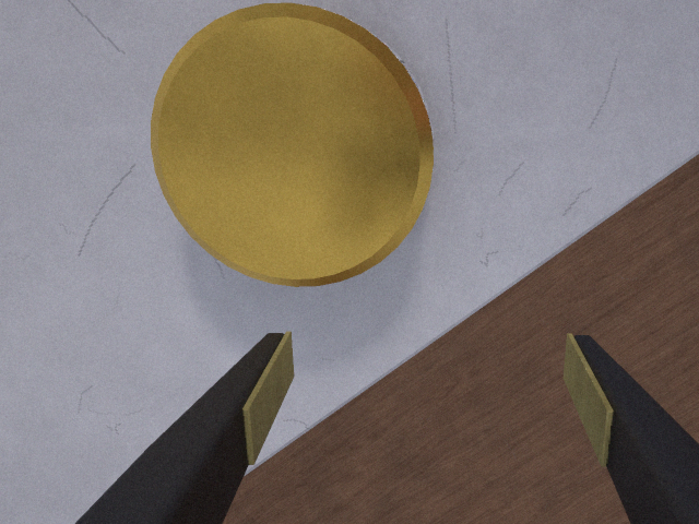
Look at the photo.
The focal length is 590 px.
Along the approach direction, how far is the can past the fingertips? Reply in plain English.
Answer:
The can is 5.8 centimetres ahead.
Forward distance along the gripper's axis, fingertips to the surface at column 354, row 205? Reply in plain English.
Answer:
About 5.8 centimetres.
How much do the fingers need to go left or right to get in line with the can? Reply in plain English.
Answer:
Roughly 4.0 centimetres left.
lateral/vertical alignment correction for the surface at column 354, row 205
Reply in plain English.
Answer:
Shift 2.3 centimetres left and 2.1 centimetres up.
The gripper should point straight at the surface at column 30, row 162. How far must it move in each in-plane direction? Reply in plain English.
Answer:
Slide 14.1 centimetres left and 2.9 centimetres up.
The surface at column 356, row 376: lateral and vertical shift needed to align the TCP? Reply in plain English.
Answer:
3.0 centimetres left and 5.6 centimetres down to line up with the surface at column 356, row 376.
